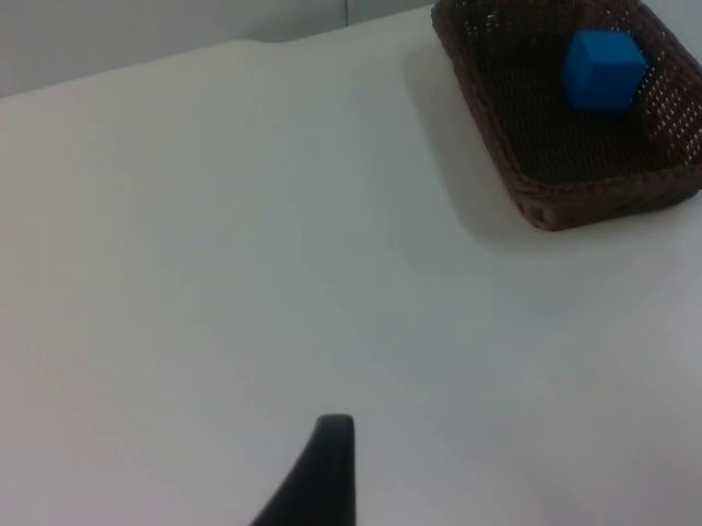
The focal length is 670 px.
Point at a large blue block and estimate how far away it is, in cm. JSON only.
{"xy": [600, 70], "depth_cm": 57.5}
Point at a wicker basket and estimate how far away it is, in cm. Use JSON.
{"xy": [484, 110], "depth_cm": 53.2}
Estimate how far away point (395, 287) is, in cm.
50.5
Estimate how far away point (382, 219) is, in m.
0.55
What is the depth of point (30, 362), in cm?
46.9
